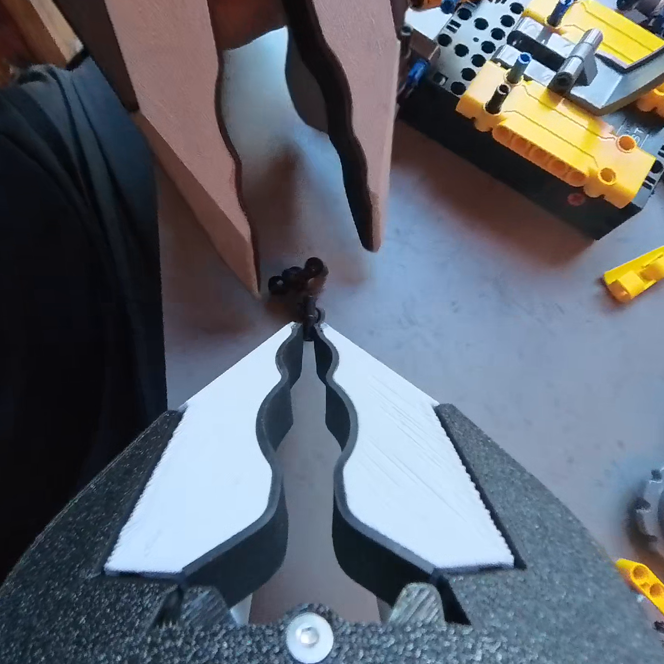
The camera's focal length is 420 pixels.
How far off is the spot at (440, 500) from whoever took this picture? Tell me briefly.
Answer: Roughly 7.3cm from the viewpoint.
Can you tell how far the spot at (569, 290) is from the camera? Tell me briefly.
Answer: Estimated at 18.5cm.
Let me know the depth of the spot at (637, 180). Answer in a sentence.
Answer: I'd estimate 16.3cm.
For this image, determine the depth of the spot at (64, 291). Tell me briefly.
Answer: Maybe 19.8cm.
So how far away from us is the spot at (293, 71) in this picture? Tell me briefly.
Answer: About 16.9cm from the camera.
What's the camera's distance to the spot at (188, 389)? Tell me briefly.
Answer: Maybe 15.6cm.
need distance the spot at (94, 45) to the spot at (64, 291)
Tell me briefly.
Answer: Estimated: 12.7cm.
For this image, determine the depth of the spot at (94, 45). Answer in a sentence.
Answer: I'd say 10.6cm.
